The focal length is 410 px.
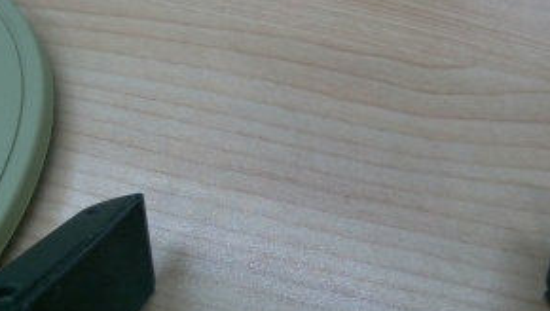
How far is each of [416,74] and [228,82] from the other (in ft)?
0.183

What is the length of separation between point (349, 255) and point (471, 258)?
29 mm

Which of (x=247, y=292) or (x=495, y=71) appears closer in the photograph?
(x=247, y=292)

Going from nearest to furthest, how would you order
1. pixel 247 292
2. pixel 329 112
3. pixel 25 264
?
pixel 25 264
pixel 247 292
pixel 329 112

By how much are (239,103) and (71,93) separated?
5.0cm

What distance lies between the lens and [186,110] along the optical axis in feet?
0.398

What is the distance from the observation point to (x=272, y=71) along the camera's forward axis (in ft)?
0.415

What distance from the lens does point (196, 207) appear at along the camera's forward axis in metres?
0.105

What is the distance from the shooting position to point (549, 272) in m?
0.083

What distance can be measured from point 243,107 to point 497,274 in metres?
0.079

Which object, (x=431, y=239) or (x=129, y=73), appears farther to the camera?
(x=129, y=73)

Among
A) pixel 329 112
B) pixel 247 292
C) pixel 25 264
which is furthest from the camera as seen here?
pixel 329 112

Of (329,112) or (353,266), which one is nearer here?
(353,266)

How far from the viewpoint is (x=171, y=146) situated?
0.116m

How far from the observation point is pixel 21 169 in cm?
10.7

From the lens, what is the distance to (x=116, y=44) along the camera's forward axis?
0.450 feet

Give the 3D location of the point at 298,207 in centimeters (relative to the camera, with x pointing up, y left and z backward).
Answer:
(-1.3, -0.6, -10.3)

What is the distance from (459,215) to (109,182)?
90 millimetres

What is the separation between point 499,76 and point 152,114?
0.102 meters

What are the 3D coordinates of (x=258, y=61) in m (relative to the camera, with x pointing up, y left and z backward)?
(0.028, 0.005, -0.129)

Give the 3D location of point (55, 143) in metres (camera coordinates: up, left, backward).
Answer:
(0.003, 0.060, -0.119)

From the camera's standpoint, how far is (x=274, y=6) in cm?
14.1

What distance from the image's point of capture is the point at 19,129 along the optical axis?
0.113 metres
